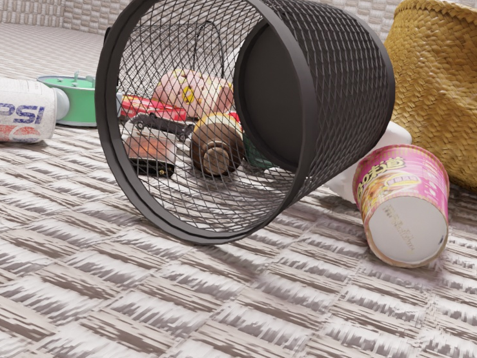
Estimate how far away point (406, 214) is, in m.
0.515
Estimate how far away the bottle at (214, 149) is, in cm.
73.8
